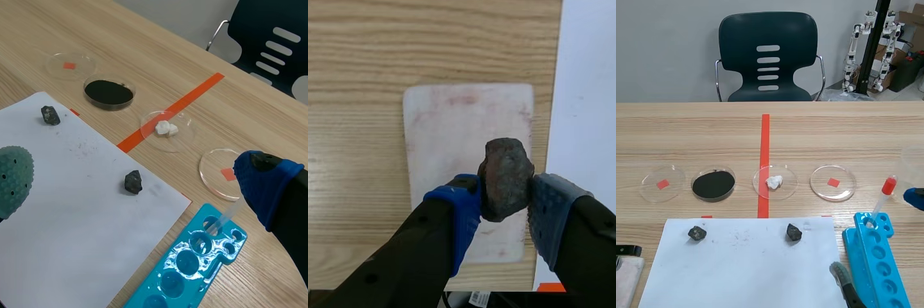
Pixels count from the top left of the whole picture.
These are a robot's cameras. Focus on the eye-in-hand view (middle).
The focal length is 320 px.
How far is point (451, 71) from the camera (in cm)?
15.3
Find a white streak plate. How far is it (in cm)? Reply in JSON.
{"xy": [451, 128], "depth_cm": 15.1}
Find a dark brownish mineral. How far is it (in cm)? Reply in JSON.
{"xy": [505, 172], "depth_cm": 12.6}
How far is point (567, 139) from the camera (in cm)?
16.6
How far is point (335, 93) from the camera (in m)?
0.157
